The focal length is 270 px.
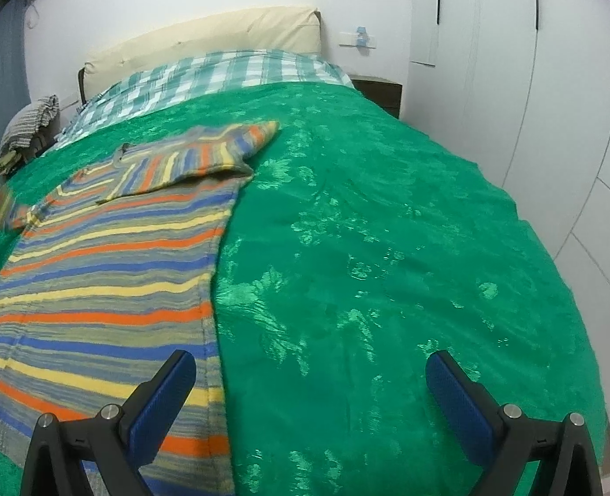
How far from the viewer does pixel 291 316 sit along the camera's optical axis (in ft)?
0.56

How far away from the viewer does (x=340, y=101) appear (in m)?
0.60

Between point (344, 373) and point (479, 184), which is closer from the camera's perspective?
point (344, 373)

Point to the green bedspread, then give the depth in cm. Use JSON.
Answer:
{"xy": [372, 245], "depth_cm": 21.1}

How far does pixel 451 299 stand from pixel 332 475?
13.6 centimetres

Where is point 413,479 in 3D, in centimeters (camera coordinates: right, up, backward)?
(5.4, -11.5, -9.2)

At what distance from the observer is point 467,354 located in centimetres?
13.9

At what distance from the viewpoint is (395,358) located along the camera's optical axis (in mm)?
143

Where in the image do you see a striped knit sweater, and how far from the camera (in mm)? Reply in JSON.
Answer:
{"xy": [103, 280], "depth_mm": 189}

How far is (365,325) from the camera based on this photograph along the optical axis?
0.16 meters

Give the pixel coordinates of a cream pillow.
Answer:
(200, 42)

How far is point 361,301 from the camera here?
0.17 m

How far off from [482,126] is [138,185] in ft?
4.40

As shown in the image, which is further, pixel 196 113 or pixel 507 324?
pixel 196 113

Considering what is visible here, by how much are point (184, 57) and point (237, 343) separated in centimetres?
175.4

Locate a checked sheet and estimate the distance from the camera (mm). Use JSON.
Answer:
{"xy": [218, 77], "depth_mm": 1101}

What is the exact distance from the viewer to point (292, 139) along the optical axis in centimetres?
38.4

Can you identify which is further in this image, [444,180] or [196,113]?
[196,113]

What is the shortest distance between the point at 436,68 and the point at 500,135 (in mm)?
713

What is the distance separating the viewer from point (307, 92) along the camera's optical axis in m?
0.72

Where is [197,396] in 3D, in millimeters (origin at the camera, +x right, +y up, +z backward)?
(-60, -80, -125)
